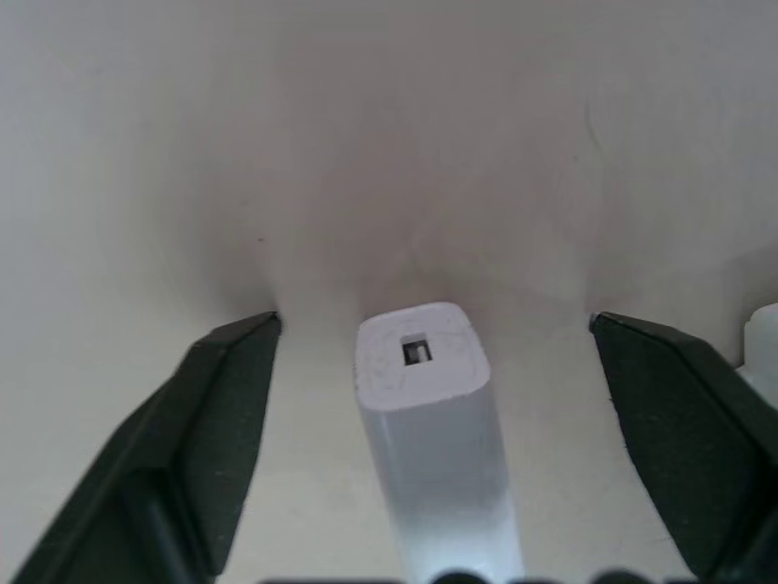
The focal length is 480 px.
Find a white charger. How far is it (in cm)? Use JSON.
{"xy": [424, 397], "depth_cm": 7.9}
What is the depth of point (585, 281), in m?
0.104
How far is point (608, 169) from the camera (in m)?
0.096
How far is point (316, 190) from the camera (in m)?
0.093
